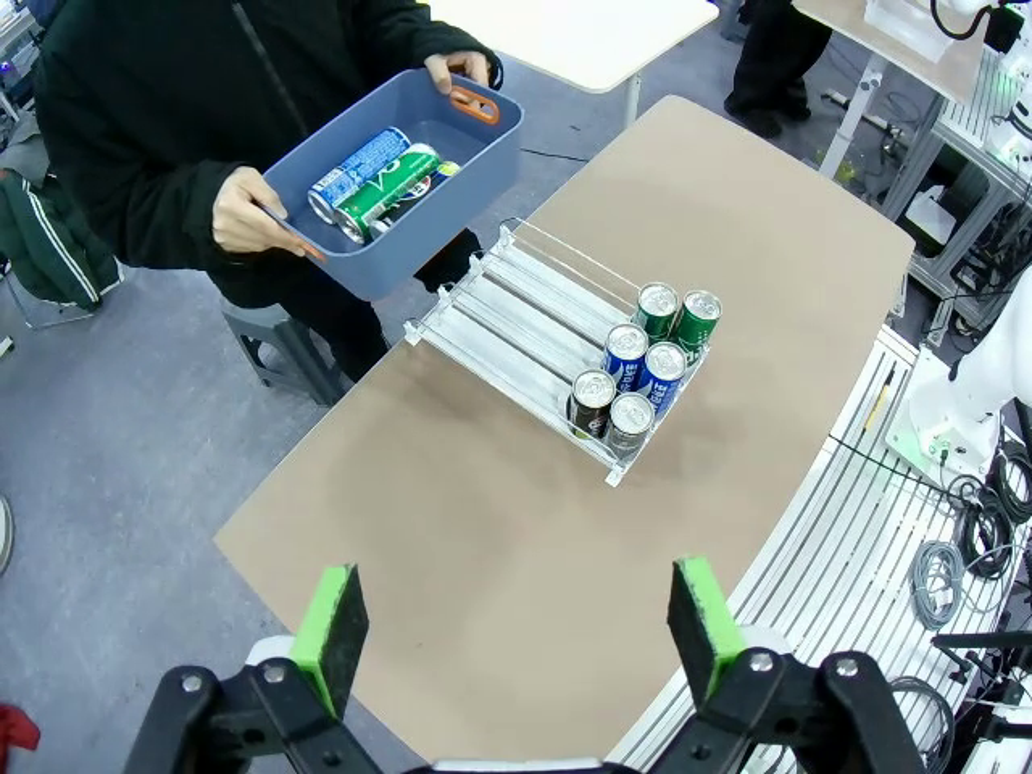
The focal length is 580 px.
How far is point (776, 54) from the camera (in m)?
1.853
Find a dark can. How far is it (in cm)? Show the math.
Location: (592, 394)
Edges: (569, 398), (608, 408)
Apparent span = √((608 - 569)² + (408 - 398)²) = 40 px
Actual span ≈ 4.8 cm
Distance = focal length × actual span / apparent span = 580 × 4.8 / 40 = 69.6 cm
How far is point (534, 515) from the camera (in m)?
0.750
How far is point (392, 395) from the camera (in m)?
0.826
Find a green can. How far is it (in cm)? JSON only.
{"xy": [357, 216], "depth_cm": 64.1}
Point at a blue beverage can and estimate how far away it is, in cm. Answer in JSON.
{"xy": [360, 168], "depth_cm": 66.0}
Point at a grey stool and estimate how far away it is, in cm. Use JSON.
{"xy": [255, 326], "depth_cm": 146.3}
